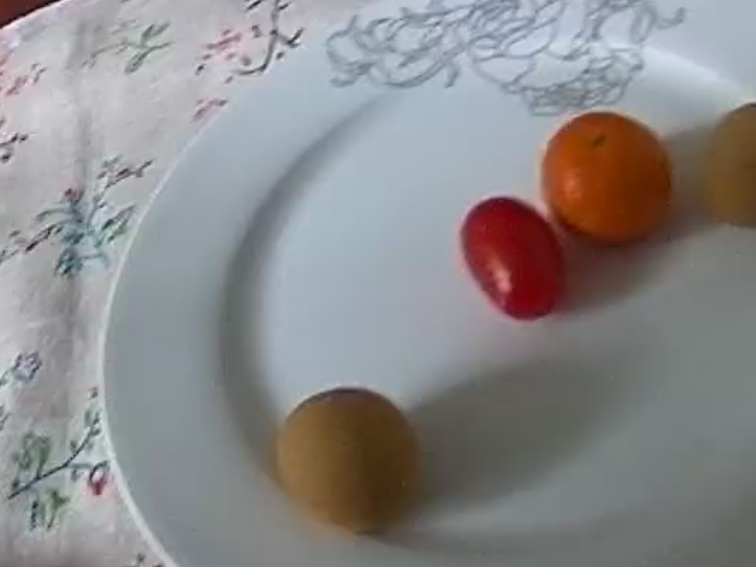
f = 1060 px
Suppose the photo fades out column by column, beginning on the left. Is the red cherry tomato located at (x=513, y=254) gone before the middle of the picture?
=> no
Which way, left or right, should the red cherry tomato located at (x=513, y=254) be pushed, as seen from the camera, to bring it to the middle of the picture?
=> left
